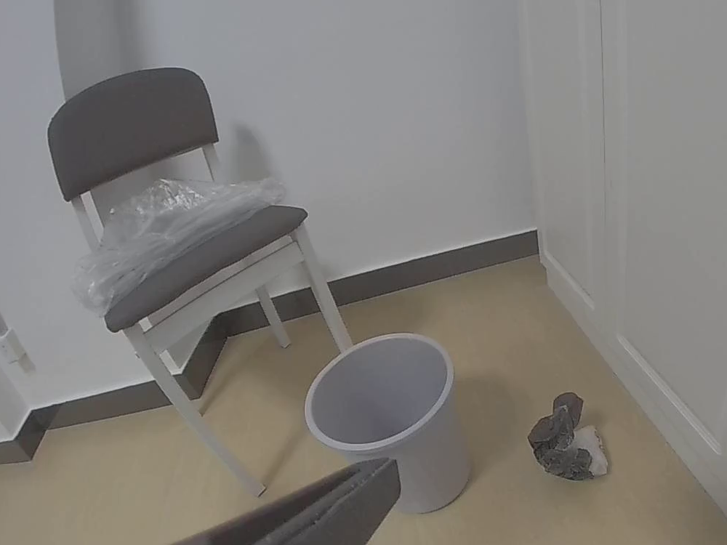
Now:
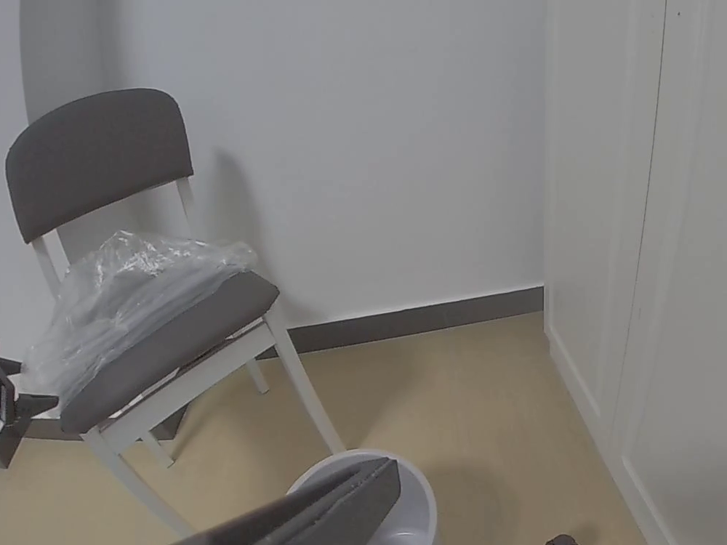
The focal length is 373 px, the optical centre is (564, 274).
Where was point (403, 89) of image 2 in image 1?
[399, 58]
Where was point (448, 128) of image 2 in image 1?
[441, 88]
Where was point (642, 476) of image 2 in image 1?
[635, 343]
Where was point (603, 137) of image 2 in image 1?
[568, 58]
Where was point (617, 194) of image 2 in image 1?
[583, 97]
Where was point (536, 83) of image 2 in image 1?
[514, 44]
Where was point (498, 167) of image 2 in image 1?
[487, 120]
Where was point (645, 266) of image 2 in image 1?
[609, 142]
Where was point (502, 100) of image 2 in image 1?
[486, 61]
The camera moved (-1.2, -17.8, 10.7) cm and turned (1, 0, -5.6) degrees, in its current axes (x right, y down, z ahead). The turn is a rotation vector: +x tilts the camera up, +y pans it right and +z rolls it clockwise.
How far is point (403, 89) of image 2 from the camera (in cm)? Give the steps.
Match in image 1: (399, 58)
Lens distortion: too large to triangulate
Estimated depth ~ 76.8 cm
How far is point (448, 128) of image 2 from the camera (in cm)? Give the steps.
Match in image 1: (441, 88)
Lens distortion: too large to triangulate
Estimated depth ~ 84.9 cm
